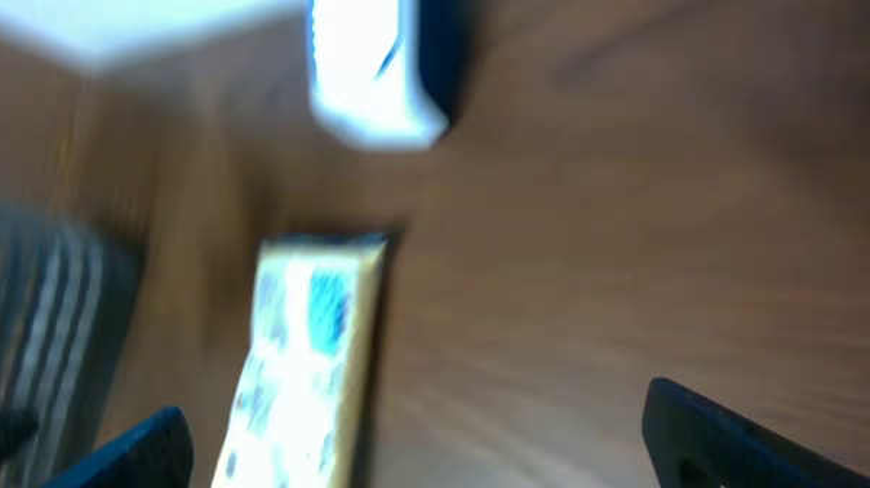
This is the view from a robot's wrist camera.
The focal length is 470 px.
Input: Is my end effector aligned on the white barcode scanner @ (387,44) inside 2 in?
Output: No
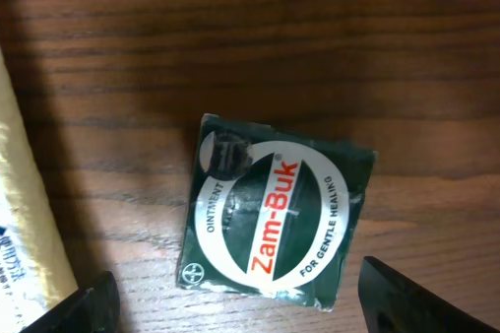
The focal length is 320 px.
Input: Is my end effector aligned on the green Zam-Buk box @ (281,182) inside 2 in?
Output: Yes
